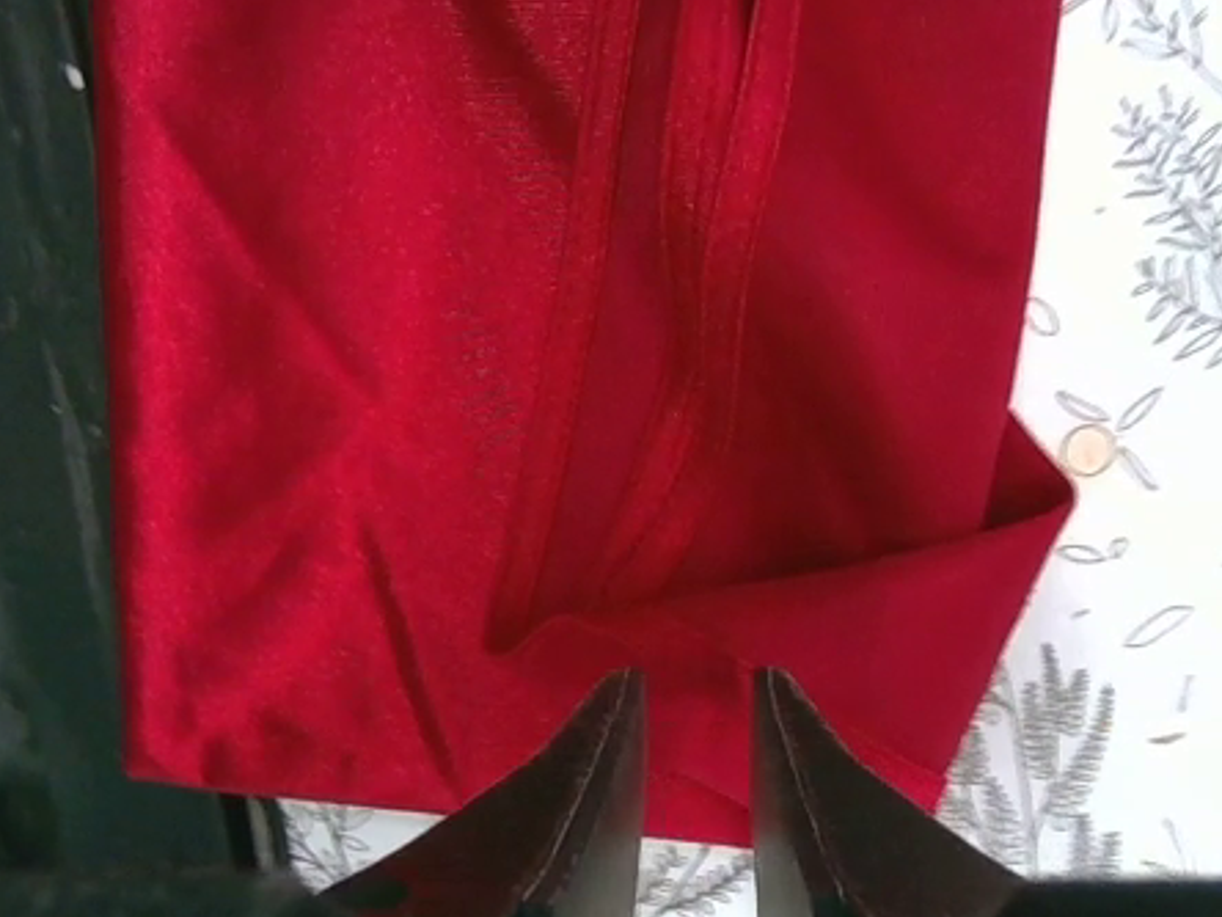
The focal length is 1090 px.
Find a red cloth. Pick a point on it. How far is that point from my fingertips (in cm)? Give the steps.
Where the fingertips would meet: at (695, 696), depth ≈ 14.9 cm
Red cloth: at (573, 235), depth ≈ 19.4 cm
Forward = object depth - fingertip depth = 19.4 - 14.9 = 4.5 cm
Right of the fingertips ≈ -2.2 cm
Down from the fingertips ≈ -7.7 cm
Total distance = sqrt(forward^2 + right^2 + down^2) = sqrt(4.5^2 + (-2.2)^2 + (-7.7)^2) = 9.2 cm
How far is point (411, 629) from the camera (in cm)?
20.8
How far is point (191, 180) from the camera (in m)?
0.195
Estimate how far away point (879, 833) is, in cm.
8.9
